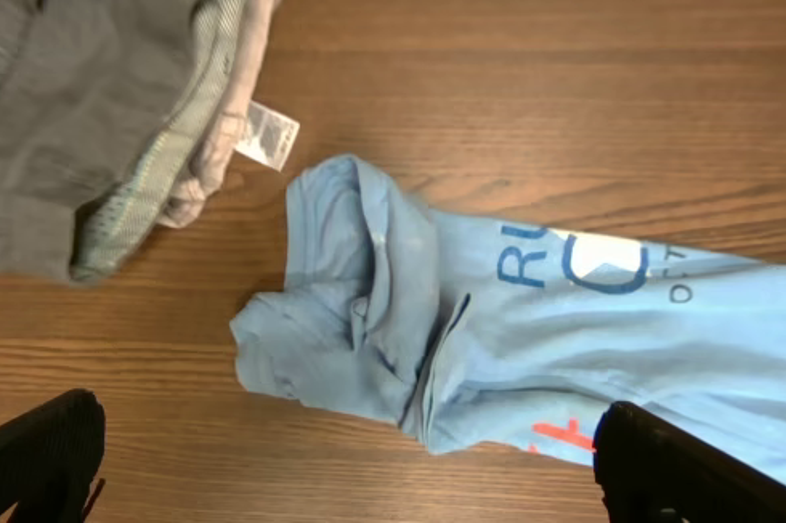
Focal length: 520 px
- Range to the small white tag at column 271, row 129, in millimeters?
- The camera is 365 mm from the small white tag at column 271, row 129.
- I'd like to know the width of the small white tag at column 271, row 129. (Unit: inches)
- roughly 1.4 in
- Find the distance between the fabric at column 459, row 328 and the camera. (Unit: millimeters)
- It's roughly 286 mm from the lens.
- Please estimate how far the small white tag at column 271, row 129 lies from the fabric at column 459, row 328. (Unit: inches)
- The distance is about 7.4 in.
